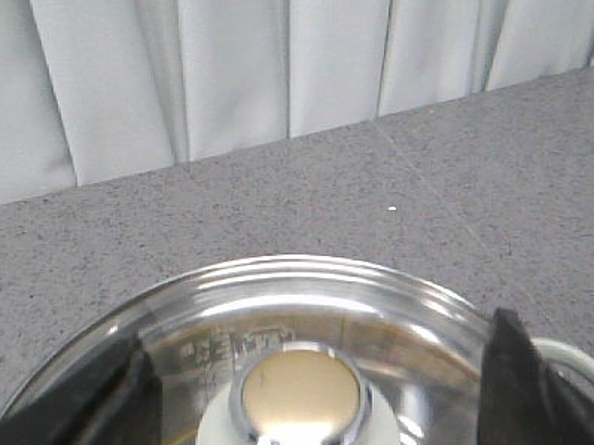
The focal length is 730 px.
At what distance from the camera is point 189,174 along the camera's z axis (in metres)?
0.63

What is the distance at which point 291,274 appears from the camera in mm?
348

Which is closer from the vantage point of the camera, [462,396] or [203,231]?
[462,396]

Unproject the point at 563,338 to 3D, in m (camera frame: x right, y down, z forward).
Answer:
(0.185, 0.080, 0.497)

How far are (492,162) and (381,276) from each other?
0.34 meters

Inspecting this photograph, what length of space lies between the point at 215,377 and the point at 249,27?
33.6cm

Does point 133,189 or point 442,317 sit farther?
point 133,189

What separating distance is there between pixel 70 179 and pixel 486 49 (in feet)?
1.35

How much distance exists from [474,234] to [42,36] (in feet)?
1.15

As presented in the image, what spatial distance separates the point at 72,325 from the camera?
1.655 feet

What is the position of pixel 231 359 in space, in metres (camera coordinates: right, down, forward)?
(-0.031, 0.066, 0.352)

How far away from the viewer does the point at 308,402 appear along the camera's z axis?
0.737 feet

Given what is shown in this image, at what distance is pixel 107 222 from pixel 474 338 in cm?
35.0

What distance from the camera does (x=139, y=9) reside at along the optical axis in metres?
0.54

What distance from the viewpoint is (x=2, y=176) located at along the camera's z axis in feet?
1.91

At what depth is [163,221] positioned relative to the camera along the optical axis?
1.923 ft

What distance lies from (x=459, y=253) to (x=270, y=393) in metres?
0.36

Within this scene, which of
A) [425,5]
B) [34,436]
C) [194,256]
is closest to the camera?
[34,436]

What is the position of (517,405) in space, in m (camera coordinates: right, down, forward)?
(0.030, 0.025, 0.100)

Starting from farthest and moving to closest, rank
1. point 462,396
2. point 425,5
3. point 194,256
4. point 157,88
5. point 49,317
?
point 425,5
point 157,88
point 194,256
point 49,317
point 462,396

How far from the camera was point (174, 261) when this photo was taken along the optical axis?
551 mm

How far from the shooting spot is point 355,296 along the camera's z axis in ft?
1.12
